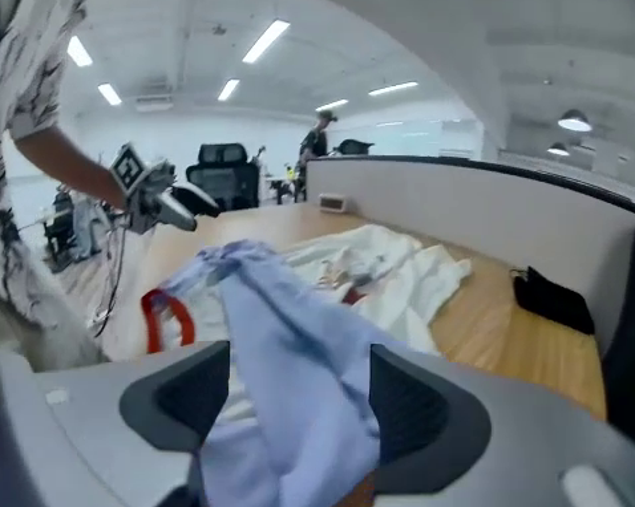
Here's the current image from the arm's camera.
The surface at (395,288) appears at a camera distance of 34.0 cm.
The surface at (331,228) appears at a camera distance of 68.3 cm.
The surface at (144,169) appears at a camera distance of 22.4 cm.
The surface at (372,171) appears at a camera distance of 76.6 cm.
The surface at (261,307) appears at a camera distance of 27.2 cm.
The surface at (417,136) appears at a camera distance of 441.8 cm.
